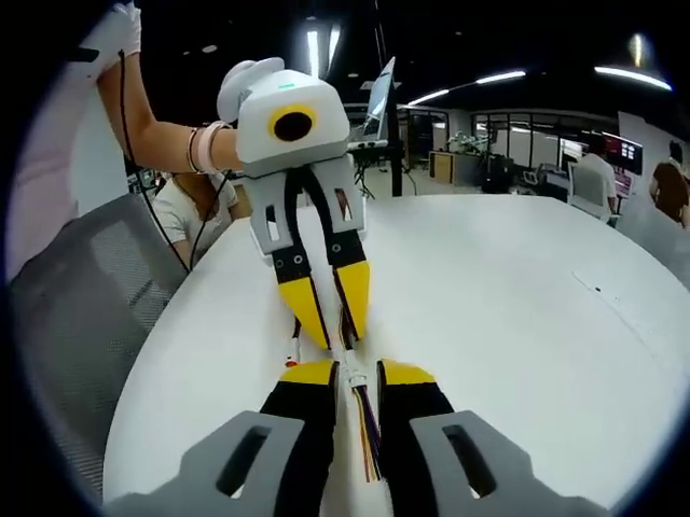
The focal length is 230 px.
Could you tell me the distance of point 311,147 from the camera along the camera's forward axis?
13.4 centimetres

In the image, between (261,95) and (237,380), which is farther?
(237,380)

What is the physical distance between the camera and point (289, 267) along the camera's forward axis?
140 millimetres

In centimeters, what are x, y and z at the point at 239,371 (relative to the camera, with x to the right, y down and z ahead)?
(-9.3, 9.0, 15.5)

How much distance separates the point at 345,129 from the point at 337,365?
5.81 inches

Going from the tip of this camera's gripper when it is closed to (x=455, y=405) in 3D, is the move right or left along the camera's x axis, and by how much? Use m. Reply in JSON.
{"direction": "right", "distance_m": 0.058}

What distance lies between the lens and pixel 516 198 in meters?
0.599

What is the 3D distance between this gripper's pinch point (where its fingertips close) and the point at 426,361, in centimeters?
5.8

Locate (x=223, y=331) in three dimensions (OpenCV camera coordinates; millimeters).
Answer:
(-130, 71, 195)

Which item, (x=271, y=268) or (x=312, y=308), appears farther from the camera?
(x=271, y=268)

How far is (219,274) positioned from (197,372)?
17.8 cm

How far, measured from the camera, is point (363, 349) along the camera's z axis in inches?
6.85

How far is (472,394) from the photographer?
0.124 meters

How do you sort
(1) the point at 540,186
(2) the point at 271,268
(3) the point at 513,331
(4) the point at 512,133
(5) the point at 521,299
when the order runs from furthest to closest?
(4) the point at 512,133 → (1) the point at 540,186 → (2) the point at 271,268 → (5) the point at 521,299 → (3) the point at 513,331

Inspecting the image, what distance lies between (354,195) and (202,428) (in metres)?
0.208

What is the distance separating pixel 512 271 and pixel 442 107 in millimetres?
6533

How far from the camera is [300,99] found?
0.338ft

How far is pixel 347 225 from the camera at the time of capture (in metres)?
0.151

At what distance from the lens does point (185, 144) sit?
20.8 centimetres

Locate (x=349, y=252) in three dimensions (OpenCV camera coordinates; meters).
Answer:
(-0.002, -0.006, 0.146)

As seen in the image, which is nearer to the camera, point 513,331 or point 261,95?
point 261,95

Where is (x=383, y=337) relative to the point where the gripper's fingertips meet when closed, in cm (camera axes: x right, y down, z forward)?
(1.4, 0.9, 5.6)

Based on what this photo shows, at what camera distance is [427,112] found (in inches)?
192.45

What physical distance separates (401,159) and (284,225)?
66.8 cm

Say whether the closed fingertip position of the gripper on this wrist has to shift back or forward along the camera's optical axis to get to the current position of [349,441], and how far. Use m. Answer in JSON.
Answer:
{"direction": "back", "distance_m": 0.020}

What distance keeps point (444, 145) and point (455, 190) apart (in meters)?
2.130

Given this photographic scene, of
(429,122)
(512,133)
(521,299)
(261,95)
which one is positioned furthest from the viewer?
(429,122)
